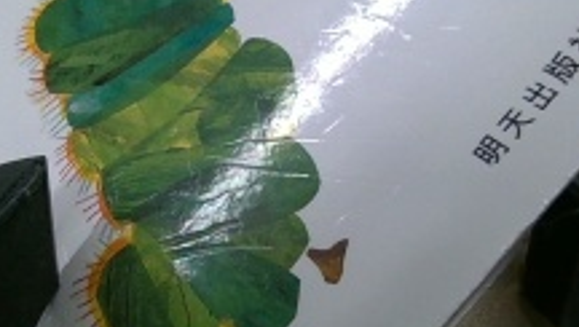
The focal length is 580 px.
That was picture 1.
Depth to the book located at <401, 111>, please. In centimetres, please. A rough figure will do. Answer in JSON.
{"answer_cm": 9}

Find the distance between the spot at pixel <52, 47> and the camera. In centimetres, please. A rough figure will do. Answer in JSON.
{"answer_cm": 11}

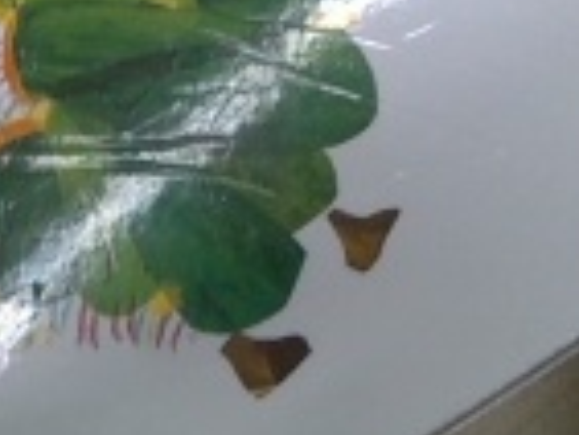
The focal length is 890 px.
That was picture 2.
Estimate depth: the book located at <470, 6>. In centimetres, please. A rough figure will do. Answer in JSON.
{"answer_cm": 9}

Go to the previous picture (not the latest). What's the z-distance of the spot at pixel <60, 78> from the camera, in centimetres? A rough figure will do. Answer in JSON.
{"answer_cm": 11}

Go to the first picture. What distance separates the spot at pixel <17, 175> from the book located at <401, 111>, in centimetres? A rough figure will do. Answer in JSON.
{"answer_cm": 6}

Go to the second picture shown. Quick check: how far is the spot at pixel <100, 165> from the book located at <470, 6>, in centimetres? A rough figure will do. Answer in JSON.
{"answer_cm": 4}

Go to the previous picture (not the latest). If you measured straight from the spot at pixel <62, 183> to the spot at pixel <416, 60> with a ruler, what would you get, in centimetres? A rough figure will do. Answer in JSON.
{"answer_cm": 6}

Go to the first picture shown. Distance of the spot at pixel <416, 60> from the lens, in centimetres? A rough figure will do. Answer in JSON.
{"answer_cm": 9}

